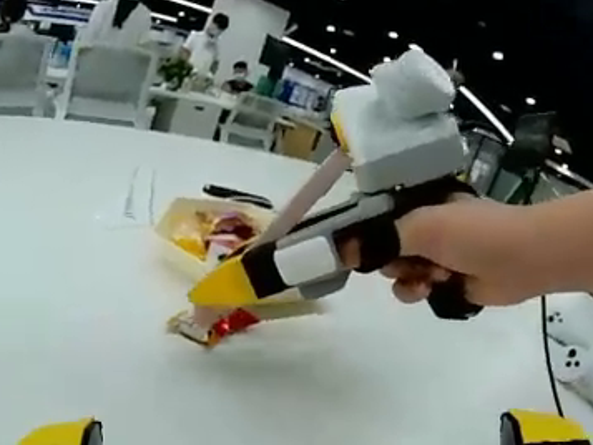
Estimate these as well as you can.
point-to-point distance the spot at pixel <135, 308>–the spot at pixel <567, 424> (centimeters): 28.5
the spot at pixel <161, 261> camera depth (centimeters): 33.6
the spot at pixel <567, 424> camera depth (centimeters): 7.0
